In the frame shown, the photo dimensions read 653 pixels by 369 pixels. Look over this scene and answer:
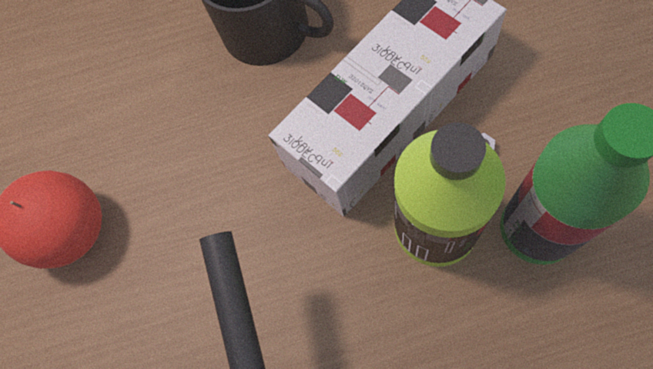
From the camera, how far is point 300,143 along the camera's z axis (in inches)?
16.64

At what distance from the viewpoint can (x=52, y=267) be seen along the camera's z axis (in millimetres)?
450

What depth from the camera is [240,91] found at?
0.525 meters

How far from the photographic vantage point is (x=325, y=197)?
460 millimetres

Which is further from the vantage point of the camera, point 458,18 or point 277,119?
point 277,119

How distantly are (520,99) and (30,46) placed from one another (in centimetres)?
49.6

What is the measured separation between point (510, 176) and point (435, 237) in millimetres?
144

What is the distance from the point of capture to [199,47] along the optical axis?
547mm

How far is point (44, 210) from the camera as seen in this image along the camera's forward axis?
426mm

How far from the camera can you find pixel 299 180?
1.600 feet

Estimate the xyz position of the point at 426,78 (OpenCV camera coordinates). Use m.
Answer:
(0.078, -0.083, 0.429)

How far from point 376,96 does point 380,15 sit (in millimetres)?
144

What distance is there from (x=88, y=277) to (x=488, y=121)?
379mm

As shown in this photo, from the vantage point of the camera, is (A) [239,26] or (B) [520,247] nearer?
(B) [520,247]

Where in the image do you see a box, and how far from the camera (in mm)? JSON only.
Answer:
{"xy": [385, 94], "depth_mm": 428}

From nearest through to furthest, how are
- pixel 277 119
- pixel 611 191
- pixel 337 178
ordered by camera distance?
pixel 611 191 < pixel 337 178 < pixel 277 119

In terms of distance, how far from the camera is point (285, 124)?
43.0cm

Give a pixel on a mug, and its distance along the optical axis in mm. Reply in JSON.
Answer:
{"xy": [266, 27], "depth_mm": 477}

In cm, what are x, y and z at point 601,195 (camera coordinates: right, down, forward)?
(15.1, 0.6, 30.1)

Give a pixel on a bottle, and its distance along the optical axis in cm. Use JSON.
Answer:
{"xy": [446, 194], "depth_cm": 32.1}
